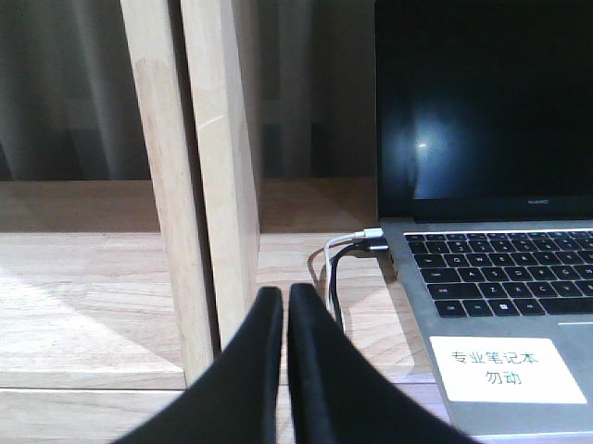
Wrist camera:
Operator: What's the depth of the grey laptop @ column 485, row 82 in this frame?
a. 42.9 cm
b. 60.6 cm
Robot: a.
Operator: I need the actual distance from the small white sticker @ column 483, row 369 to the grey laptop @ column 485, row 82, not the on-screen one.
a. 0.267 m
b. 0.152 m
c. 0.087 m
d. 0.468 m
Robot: a.
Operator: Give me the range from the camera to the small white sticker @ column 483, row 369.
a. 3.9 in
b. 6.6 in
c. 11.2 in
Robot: c.
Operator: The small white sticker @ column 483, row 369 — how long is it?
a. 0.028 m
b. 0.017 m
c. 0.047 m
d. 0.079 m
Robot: d.
